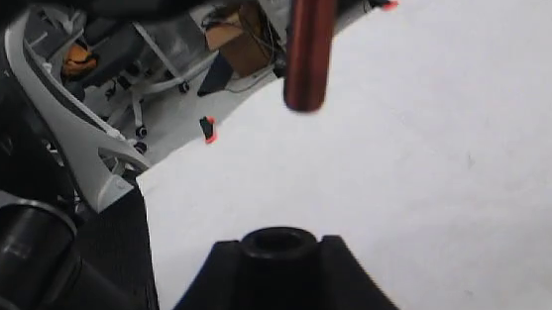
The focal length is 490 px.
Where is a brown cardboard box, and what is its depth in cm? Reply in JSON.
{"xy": [245, 52], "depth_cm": 249.4}
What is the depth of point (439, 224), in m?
0.385
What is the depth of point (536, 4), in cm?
53.3
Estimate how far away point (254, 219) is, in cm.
49.9
